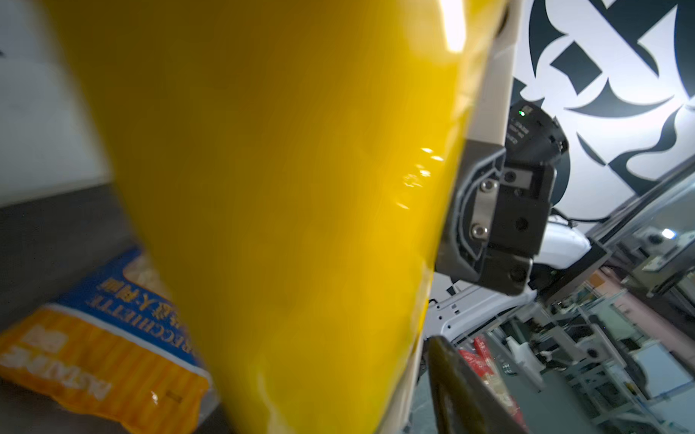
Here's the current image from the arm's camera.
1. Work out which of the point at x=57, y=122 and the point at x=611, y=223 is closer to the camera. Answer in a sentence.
In the depth comparison of the point at x=57, y=122 and the point at x=611, y=223, the closer one is the point at x=57, y=122.
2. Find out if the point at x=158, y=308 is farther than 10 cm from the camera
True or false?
true
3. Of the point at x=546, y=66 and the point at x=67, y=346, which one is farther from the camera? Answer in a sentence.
Of the two, the point at x=67, y=346 and the point at x=546, y=66, the farther is the point at x=546, y=66.
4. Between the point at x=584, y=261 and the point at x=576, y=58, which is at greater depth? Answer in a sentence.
Of the point at x=584, y=261 and the point at x=576, y=58, the one farther from the camera is the point at x=576, y=58.
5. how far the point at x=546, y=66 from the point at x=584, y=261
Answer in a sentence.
Between the point at x=546, y=66 and the point at x=584, y=261, the distance is 45.6 cm.
